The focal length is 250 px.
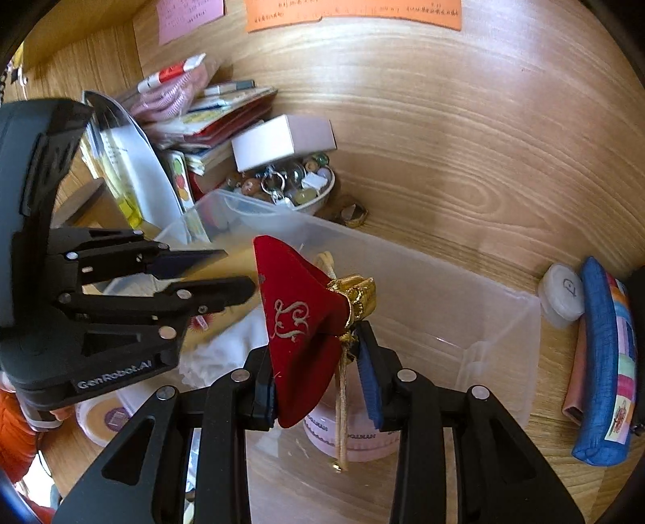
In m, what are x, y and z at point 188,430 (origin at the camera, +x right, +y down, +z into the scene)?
(-0.043, 0.054, 0.061)

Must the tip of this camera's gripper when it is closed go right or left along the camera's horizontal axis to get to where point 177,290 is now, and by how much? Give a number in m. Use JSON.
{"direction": "left", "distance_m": 0.068}

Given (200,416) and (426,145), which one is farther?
(426,145)

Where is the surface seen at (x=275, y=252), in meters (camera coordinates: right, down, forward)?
(-0.018, -0.006, 0.100)

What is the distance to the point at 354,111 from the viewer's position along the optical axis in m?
0.198

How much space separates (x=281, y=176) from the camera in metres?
0.215

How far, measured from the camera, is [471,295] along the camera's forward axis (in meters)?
0.127

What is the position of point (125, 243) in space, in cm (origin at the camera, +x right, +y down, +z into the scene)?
(-11.6, -1.5, 11.6)

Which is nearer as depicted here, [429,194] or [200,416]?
[200,416]

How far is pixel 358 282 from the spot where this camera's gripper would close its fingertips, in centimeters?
4.3

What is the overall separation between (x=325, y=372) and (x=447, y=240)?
8.64 inches

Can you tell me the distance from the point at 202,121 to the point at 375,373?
0.215m

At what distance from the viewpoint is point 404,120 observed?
0.598ft

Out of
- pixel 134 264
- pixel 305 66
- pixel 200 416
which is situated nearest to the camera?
pixel 200 416

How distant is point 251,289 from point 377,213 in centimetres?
17.7

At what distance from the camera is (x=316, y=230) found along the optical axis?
0.526ft

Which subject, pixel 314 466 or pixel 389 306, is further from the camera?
pixel 389 306

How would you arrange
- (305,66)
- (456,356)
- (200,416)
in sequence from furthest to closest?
(305,66) → (456,356) → (200,416)

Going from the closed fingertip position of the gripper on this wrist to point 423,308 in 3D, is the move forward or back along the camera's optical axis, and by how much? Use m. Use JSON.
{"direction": "forward", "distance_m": 0.029}

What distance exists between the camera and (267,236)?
105mm

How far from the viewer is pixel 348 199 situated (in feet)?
0.881

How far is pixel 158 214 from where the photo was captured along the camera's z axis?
0.269 m

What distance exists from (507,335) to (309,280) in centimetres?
13.6

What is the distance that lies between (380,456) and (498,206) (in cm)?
22.6

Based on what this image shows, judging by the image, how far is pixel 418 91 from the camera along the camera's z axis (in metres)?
0.156

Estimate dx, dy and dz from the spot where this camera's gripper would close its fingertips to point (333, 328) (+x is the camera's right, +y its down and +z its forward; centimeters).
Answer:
(0.5, -1.4, -4.0)

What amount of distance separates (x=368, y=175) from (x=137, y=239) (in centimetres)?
21.7
